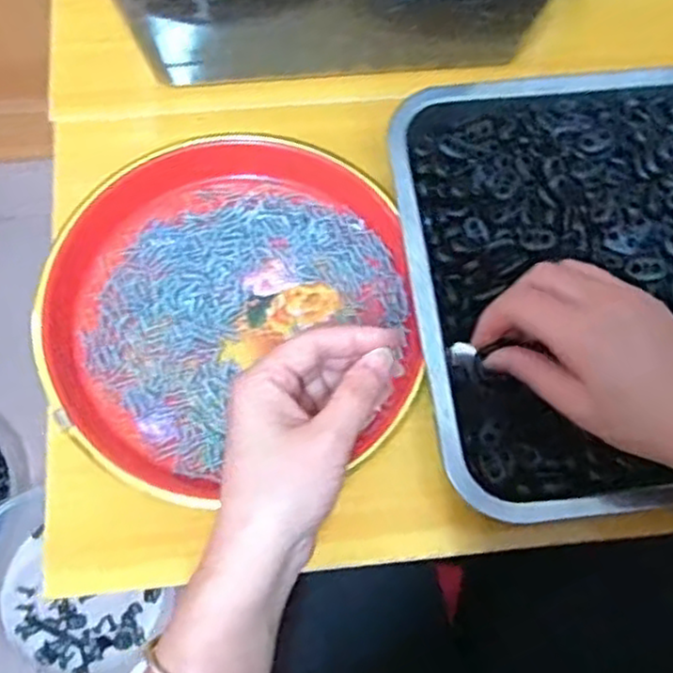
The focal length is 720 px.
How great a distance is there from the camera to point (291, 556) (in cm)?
30.9

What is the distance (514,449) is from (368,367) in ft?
0.363

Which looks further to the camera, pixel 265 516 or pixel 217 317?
pixel 217 317

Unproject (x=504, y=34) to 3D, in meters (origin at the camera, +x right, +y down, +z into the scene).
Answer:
(0.111, -0.199, 0.473)

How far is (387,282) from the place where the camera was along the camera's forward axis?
0.439 metres

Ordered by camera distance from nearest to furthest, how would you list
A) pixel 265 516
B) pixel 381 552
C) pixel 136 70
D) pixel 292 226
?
pixel 265 516, pixel 381 552, pixel 292 226, pixel 136 70

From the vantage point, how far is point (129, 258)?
43.9cm

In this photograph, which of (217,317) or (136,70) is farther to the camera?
(136,70)

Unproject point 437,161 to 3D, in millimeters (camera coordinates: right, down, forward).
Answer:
(63, -110, 450)

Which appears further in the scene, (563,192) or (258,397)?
(563,192)

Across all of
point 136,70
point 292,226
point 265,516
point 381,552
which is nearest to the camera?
point 265,516

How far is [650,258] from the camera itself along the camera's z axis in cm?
40.5

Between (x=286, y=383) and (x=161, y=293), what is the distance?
13.9cm

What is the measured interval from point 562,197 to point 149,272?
0.826 feet

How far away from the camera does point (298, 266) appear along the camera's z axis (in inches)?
17.43

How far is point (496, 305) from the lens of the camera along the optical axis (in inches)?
14.32

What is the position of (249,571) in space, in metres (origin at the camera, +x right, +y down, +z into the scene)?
(-0.036, 0.097, 0.297)

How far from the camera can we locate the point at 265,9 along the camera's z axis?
43.0cm

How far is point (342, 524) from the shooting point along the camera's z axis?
40.8 cm

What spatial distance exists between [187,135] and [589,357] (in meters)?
0.313

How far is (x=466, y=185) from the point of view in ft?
1.463

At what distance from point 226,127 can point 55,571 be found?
0.995 feet

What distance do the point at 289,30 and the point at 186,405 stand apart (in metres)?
0.241
